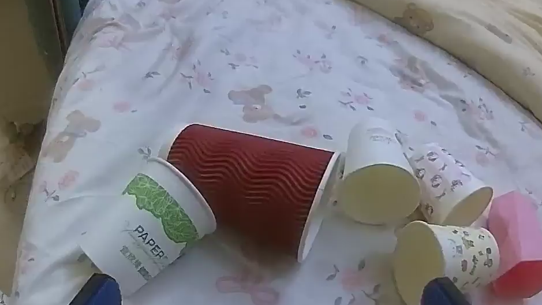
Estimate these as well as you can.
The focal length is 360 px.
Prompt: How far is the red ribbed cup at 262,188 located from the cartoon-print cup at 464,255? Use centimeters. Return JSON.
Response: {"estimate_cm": 16}

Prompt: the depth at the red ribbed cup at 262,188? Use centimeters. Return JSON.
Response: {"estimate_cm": 24}

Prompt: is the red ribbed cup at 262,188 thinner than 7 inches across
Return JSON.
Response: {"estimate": true}

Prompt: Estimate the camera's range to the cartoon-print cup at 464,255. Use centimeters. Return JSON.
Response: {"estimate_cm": 23}

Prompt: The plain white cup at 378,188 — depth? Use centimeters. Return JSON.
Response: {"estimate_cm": 28}

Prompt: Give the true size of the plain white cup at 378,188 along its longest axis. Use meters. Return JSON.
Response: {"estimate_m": 0.09}

